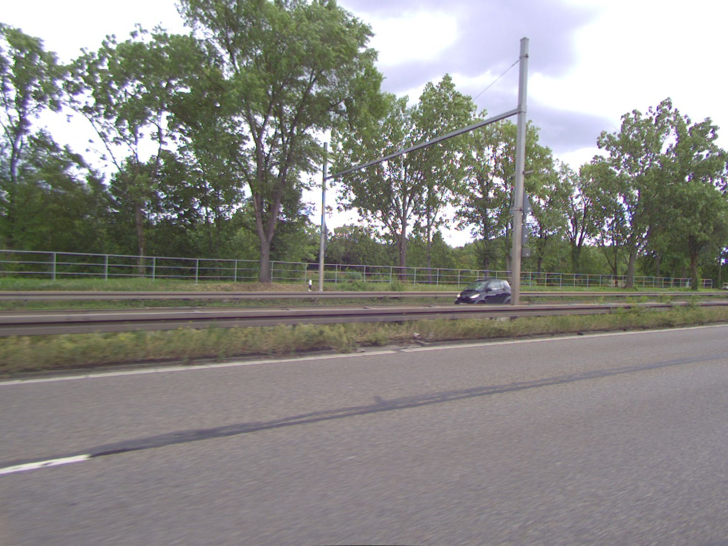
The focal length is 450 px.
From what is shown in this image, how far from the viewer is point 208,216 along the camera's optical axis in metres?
29.7

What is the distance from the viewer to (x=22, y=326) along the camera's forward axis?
715 cm

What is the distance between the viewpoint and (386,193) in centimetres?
3808

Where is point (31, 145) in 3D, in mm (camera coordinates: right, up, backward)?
(-18431, 6796, -25183)

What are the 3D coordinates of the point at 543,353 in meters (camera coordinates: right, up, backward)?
(3.58, -1.54, -8.86)

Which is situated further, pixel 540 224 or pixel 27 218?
pixel 540 224

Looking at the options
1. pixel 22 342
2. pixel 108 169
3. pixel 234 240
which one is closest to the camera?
pixel 22 342

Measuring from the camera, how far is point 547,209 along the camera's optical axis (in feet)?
144

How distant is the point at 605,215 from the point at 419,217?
18292mm

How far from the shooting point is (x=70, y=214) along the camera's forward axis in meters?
29.4

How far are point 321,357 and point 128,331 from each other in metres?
3.34

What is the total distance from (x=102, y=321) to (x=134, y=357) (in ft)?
3.20

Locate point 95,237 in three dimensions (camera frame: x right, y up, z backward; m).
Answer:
(-16.01, 2.03, -26.96)

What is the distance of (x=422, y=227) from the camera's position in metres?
36.8

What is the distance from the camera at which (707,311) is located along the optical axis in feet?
56.7

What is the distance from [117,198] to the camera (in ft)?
99.2

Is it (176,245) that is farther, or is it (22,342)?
(176,245)

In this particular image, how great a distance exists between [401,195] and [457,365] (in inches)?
1317

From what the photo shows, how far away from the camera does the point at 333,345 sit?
9.15 m

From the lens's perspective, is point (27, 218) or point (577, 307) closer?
point (577, 307)

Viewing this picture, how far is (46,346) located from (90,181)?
26438 mm

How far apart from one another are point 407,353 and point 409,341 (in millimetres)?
1539

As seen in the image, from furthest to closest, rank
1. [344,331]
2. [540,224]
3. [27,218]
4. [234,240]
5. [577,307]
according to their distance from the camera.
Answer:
1. [540,224]
2. [234,240]
3. [27,218]
4. [577,307]
5. [344,331]
